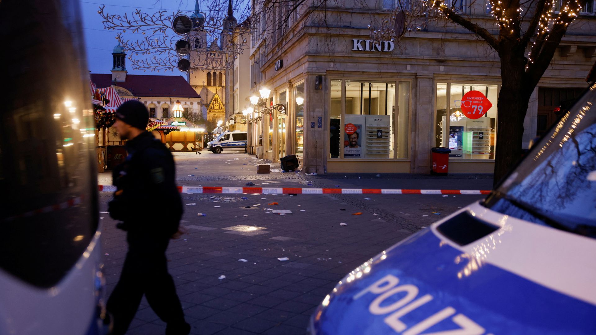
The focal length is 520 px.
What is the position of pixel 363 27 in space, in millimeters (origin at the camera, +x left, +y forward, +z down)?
(-2481, 19797, -5310)

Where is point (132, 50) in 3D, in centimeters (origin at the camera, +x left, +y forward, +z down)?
(370, 1167, -262)

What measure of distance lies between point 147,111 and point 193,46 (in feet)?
30.4

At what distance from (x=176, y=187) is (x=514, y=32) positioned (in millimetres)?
7340

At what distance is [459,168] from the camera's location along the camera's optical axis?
21188mm

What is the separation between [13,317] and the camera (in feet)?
4.29

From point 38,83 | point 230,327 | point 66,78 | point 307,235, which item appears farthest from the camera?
point 307,235

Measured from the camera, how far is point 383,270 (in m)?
2.07

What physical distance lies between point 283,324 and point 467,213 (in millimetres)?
2595

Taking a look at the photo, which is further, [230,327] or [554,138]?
[230,327]

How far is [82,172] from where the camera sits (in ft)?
6.77

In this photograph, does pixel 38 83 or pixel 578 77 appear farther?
pixel 578 77

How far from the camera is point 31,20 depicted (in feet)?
5.46

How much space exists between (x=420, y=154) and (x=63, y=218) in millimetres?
19775

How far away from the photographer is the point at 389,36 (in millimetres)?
12539

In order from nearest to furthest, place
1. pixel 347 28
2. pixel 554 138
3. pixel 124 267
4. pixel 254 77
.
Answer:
pixel 554 138 → pixel 124 267 → pixel 347 28 → pixel 254 77

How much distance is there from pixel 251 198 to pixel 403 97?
9956 millimetres

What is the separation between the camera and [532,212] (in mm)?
2039

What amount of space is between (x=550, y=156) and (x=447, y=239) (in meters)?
0.77

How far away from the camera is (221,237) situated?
323 inches

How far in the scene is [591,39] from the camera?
68.3 feet

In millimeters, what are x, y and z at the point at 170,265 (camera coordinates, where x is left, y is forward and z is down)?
(1567, 6426, 1207)

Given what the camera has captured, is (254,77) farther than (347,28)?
Yes
